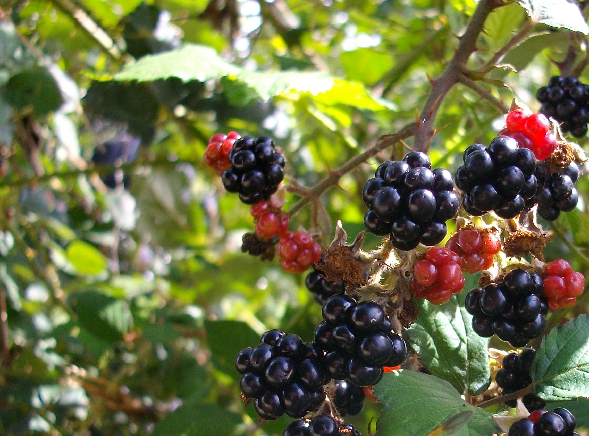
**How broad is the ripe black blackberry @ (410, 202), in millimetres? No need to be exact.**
19 mm.

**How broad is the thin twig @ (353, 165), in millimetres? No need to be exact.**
2 mm.

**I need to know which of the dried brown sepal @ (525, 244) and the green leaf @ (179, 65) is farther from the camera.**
The green leaf.

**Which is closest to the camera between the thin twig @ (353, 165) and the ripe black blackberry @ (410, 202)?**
The ripe black blackberry.

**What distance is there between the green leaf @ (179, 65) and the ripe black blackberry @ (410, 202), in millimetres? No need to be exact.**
96 mm.

